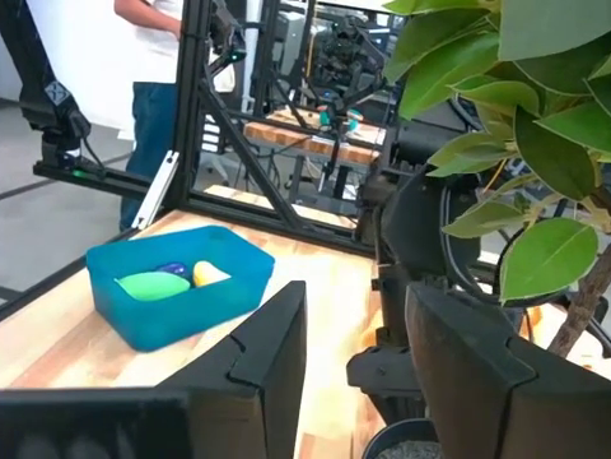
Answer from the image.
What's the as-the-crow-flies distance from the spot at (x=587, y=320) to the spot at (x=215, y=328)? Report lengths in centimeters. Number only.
39.7
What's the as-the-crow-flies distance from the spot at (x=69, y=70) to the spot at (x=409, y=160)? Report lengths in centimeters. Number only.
414.7
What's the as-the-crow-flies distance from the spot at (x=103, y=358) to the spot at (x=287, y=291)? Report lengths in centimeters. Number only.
38.3
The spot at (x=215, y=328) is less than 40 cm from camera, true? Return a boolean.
False
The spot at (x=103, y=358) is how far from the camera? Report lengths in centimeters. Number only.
41.2
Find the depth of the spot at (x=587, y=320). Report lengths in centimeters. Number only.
16.2
